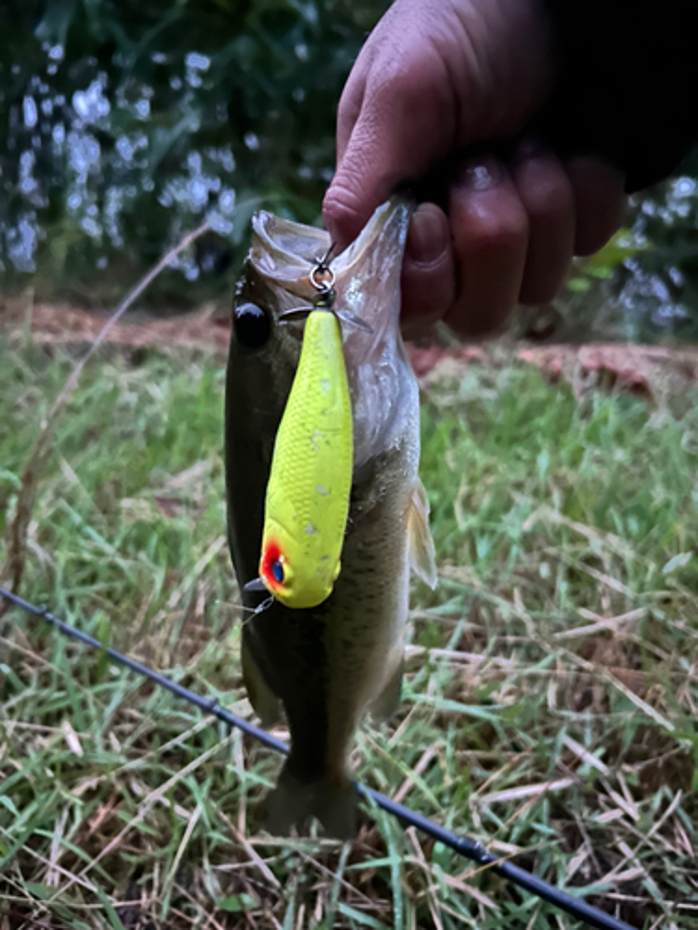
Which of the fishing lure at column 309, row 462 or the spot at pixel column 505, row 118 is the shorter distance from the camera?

The fishing lure at column 309, row 462.

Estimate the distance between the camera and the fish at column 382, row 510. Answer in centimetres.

30.5 cm.

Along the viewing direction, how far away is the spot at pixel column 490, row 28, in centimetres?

29.3 cm.

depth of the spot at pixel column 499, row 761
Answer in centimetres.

39.1 cm.

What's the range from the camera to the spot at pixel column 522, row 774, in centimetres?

37.7 cm.

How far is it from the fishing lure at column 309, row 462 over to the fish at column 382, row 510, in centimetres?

7.1 cm.

